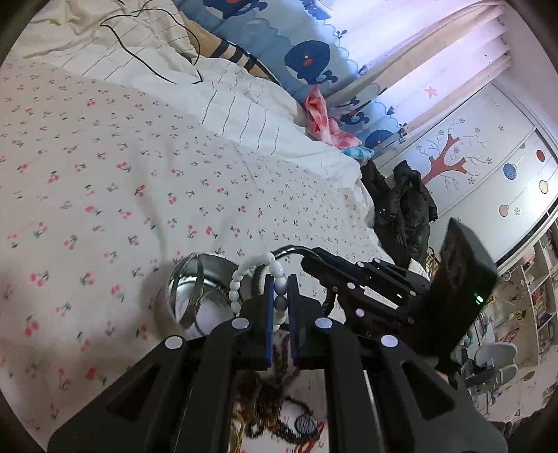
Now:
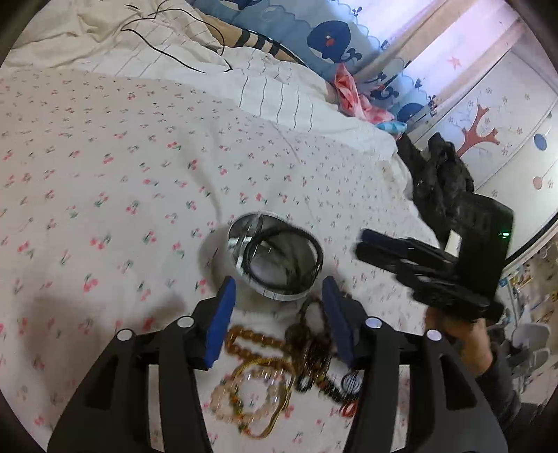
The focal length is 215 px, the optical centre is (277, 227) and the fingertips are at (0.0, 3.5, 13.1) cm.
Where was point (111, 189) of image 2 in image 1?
[51, 217]
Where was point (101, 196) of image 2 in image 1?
[41, 225]
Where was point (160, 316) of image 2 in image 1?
[103, 366]
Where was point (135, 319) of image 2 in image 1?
[77, 367]
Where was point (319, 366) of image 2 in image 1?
[270, 411]
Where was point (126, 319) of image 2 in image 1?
[68, 367]
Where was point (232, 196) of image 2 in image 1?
[179, 229]
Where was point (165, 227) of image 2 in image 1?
[103, 267]
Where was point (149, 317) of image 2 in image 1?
[91, 366]
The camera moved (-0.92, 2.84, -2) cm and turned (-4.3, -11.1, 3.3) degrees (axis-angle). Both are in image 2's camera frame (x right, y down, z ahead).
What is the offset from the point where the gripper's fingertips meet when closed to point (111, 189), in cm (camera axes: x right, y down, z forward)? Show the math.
Match in image 1: (51, 217)
Lens distortion: too large to triangulate
Depth by eye ≈ 15.4 cm
Right of the camera ≈ -15.5 cm
Down from the camera ≈ -3.6 cm
From the fingertips = (right, down, depth) - fingertips = (-15.5, -3.6, 15.4) - (0.0, 3.5, 13.1) = (-15.5, -7.1, 2.3) cm
Between the fingers? no
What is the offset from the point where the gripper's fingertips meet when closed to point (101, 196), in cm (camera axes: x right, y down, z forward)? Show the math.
Match in image 1: (41, 225)
Lens distortion: too large to triangulate
Depth by eye ≈ 14.5 cm
Right of the camera ≈ -15.9 cm
Down from the camera ≈ -2.8 cm
From the fingertips = (right, down, depth) - fingertips = (-15.9, -2.8, 14.5) - (0.0, 3.5, 13.1) = (-15.9, -6.3, 1.4) cm
Between the fingers? no
